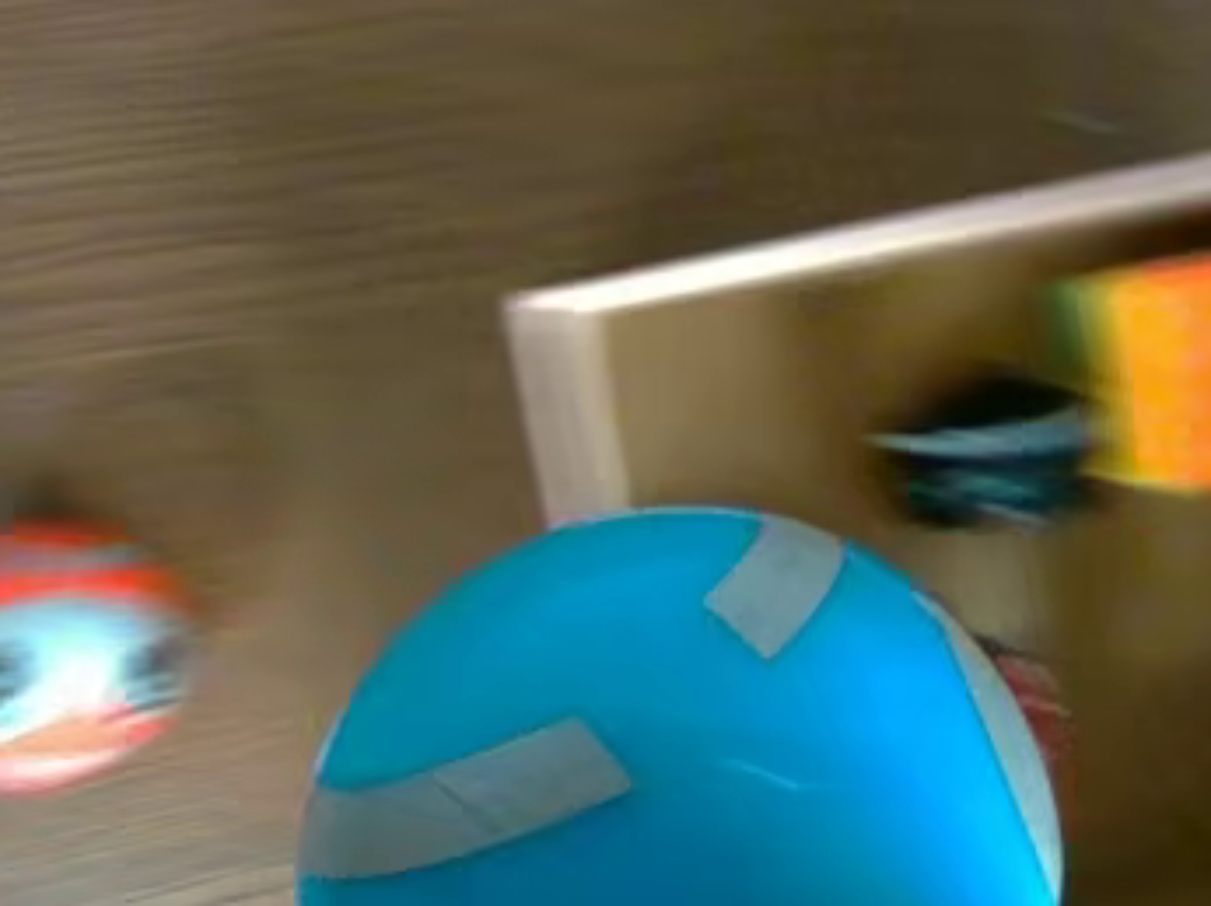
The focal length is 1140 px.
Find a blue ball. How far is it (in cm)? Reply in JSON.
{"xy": [680, 848], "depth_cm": 6.7}
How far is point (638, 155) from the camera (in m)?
0.286
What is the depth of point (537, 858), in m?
0.067
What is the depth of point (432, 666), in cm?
7.3
